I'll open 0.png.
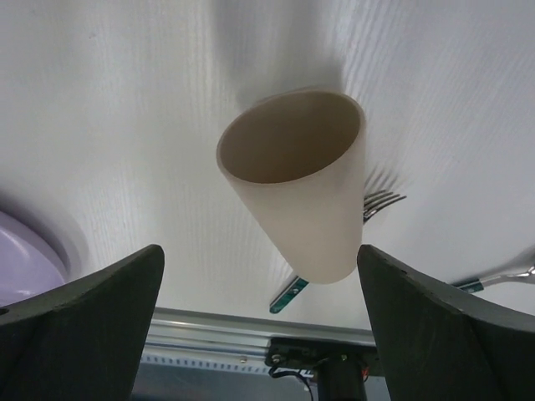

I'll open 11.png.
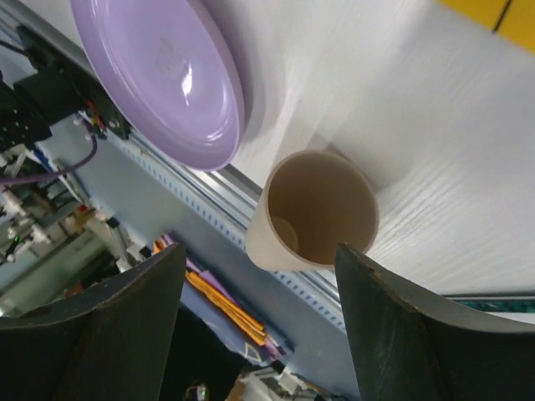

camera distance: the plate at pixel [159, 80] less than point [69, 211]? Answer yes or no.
yes
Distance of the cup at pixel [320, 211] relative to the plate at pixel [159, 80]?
202 millimeters
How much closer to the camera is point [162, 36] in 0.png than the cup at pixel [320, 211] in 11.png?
90 millimeters
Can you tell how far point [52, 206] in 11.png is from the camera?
3002 millimeters
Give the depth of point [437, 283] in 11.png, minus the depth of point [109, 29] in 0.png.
83 millimeters
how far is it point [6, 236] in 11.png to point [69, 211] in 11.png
536 millimeters
